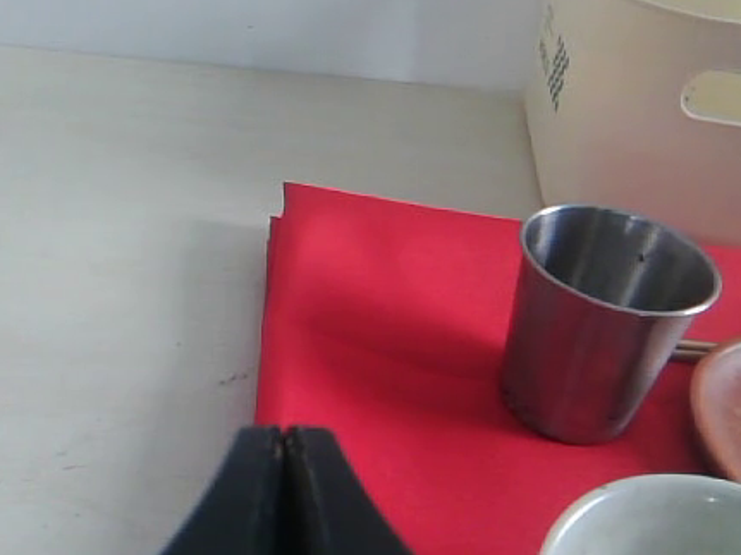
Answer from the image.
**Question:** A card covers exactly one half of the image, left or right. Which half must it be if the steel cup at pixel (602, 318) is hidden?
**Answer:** right

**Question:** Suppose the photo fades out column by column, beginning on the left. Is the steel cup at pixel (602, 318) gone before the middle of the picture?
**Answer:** no

